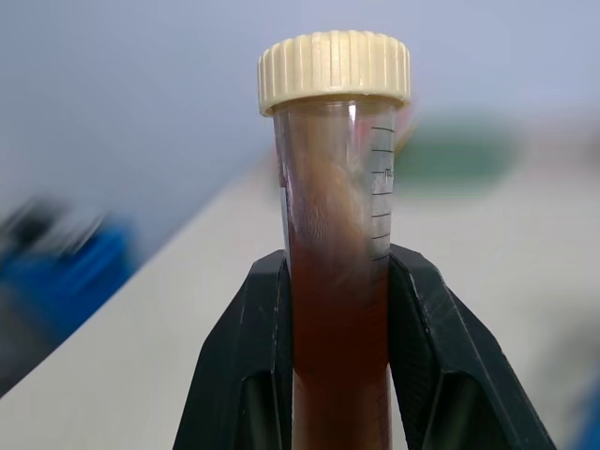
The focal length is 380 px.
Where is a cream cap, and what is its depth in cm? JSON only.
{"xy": [328, 63], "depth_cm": 6.7}
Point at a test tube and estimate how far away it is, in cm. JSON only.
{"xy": [334, 89], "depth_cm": 6.8}
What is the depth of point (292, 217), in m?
0.080
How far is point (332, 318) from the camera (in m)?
0.078
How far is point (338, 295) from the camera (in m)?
0.077
